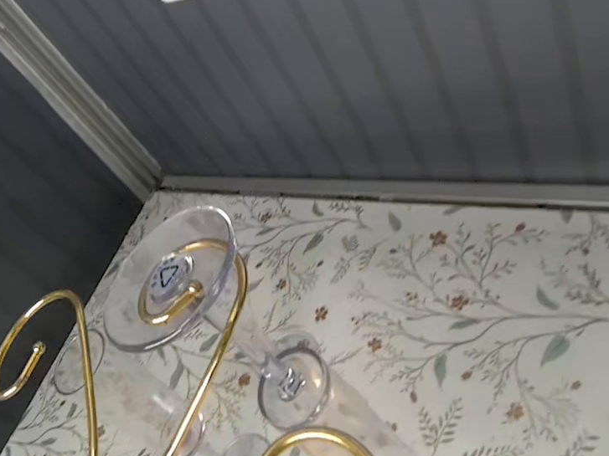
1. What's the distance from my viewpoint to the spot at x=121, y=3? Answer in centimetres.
It's 63 centimetres away.
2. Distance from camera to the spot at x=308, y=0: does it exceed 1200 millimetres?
no
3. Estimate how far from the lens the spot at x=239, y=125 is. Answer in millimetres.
Around 755 millimetres.
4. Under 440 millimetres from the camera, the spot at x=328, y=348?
no
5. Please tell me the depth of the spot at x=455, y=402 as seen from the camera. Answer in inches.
It's 20 inches away.
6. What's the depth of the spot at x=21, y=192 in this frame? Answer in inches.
I'd say 31 inches.
